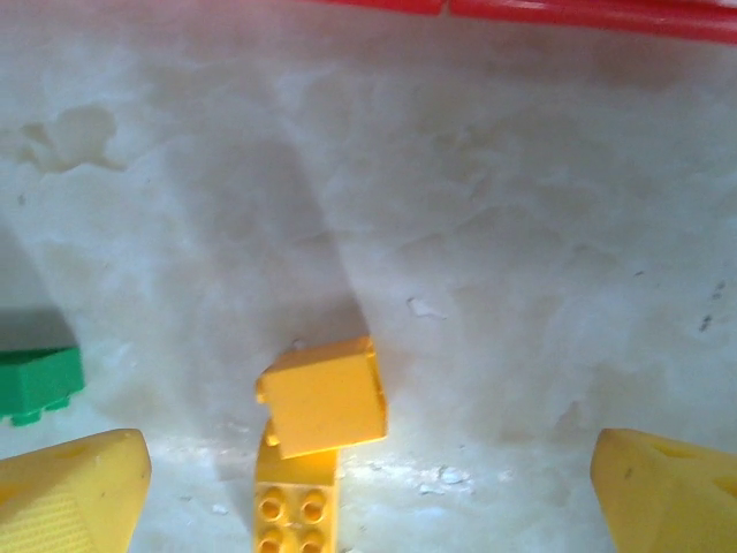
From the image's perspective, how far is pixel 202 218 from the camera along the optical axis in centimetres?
18.7

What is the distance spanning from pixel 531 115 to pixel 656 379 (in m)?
0.12

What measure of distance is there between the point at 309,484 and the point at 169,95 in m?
0.16

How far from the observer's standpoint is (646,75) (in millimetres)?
175

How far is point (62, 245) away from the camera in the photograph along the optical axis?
7.50 inches

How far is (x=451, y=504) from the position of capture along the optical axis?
0.627ft

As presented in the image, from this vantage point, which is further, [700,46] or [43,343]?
[43,343]

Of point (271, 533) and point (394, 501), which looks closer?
point (271, 533)

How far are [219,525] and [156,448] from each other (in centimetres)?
4.4

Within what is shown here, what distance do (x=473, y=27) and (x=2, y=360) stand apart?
0.743 ft

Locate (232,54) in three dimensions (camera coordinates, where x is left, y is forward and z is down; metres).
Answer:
(0.055, 0.181, -0.091)

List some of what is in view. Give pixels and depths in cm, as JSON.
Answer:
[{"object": "studded yellow brick", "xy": [294, 507], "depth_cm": 17.3}, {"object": "yellow block", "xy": [323, 398], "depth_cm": 15.7}]

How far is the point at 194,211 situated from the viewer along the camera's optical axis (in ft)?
0.61

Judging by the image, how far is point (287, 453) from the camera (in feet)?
0.53

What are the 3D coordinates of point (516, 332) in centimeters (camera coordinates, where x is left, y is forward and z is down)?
(-6.0, 18.5, 2.1)

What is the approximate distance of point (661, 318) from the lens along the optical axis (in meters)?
0.18

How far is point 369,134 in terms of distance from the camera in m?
0.18
